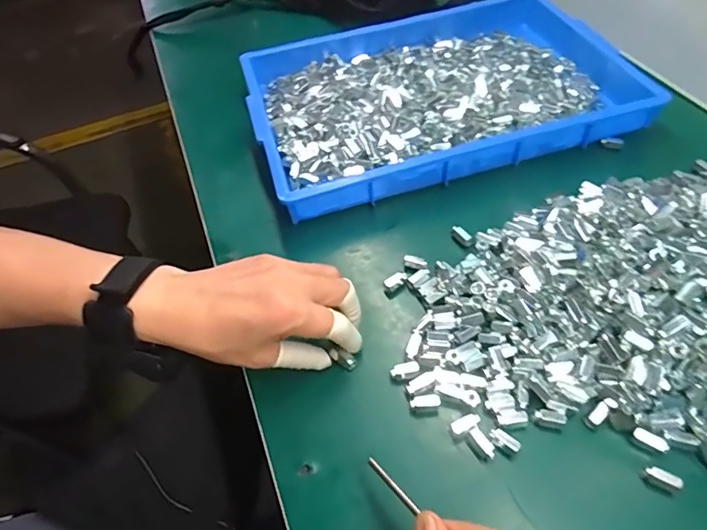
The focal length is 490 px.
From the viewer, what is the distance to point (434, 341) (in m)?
0.391

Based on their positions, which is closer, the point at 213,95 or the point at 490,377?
the point at 490,377

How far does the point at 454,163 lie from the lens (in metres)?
0.490

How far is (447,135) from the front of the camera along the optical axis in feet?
1.704

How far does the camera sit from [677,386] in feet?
1.104

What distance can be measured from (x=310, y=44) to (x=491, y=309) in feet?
1.452

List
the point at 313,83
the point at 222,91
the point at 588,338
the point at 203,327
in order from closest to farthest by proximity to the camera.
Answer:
the point at 203,327 < the point at 588,338 < the point at 313,83 < the point at 222,91

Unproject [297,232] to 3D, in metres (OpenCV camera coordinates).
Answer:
(-0.057, -0.033, 0.494)

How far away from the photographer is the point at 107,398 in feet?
2.701

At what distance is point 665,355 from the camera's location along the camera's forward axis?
0.343 m

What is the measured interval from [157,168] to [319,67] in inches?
61.60

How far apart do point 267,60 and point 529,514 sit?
1.902 feet

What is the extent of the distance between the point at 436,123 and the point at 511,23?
277 mm

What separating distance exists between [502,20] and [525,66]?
136mm

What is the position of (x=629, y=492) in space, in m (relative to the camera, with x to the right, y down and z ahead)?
(0.185, 0.152, 0.322)

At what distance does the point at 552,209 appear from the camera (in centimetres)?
46.1

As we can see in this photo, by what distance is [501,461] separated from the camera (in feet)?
1.132

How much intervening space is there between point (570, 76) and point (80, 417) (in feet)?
2.905

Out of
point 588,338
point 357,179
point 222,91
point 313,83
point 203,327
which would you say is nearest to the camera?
point 203,327

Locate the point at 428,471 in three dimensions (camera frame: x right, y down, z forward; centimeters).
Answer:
(5.3, 14.6, 34.5)

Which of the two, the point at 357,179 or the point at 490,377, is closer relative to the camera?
the point at 490,377

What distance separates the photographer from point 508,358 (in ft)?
1.236
